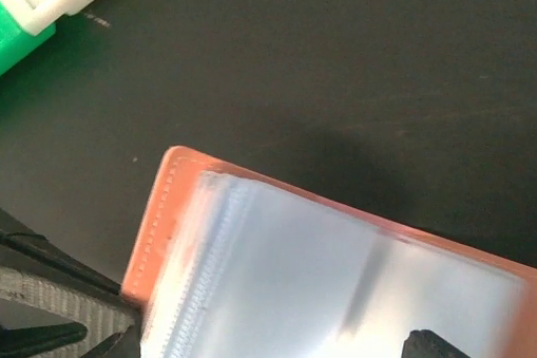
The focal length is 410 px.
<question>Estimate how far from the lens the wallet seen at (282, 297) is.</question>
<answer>about 133 millimetres</answer>
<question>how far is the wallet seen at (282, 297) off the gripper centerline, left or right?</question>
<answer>right by 4 millimetres</answer>
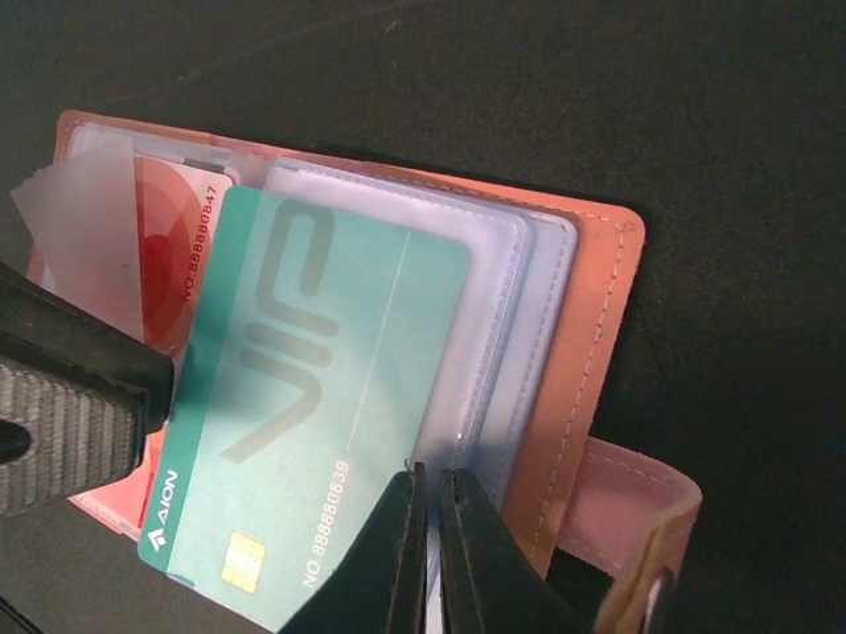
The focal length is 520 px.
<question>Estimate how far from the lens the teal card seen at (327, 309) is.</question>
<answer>about 101 millimetres</answer>
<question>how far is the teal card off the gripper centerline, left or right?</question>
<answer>left by 21 millimetres</answer>
